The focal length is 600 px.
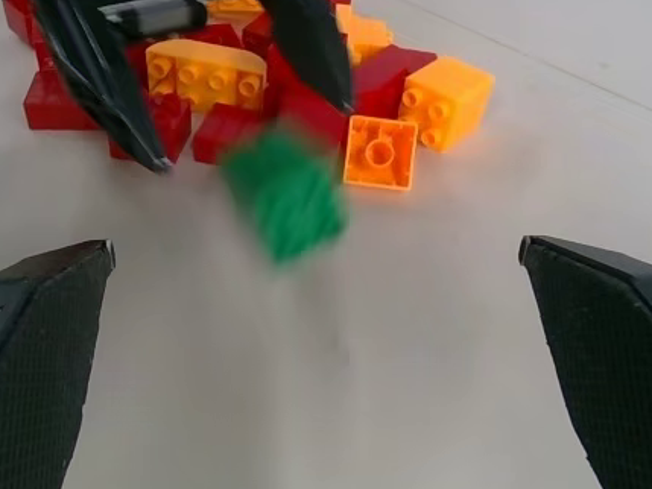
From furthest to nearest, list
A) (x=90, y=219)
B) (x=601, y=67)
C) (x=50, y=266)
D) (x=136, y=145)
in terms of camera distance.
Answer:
(x=601, y=67)
(x=90, y=219)
(x=136, y=145)
(x=50, y=266)

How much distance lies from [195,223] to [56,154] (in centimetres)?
7.9

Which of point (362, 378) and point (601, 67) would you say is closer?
point (362, 378)

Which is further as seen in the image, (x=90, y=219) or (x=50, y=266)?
(x=90, y=219)

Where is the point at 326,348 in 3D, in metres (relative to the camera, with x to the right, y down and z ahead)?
(0.000, 0.036, 0.213)

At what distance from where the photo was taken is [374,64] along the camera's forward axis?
0.299 metres

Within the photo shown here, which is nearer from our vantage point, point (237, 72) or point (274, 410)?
point (274, 410)

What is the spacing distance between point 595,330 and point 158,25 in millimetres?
199

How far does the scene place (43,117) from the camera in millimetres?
272

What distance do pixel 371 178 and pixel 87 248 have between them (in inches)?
7.48

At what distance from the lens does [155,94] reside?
11.45 inches

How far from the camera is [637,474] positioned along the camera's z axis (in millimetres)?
74

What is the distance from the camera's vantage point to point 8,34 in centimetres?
33.2

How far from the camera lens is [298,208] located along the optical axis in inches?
7.36

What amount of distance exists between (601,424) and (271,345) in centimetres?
14.2

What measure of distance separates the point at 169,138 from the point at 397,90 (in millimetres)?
115

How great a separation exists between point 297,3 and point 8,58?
0.641ft

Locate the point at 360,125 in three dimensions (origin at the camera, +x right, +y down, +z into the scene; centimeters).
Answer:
(1.5, -5.4, 26.8)

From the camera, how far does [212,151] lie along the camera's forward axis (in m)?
0.269

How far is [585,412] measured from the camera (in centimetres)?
8.5

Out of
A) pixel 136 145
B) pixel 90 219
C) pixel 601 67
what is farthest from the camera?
pixel 601 67

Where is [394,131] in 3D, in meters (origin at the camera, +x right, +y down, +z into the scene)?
(0.030, -0.051, 0.269)

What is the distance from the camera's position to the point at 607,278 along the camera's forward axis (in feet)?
0.262
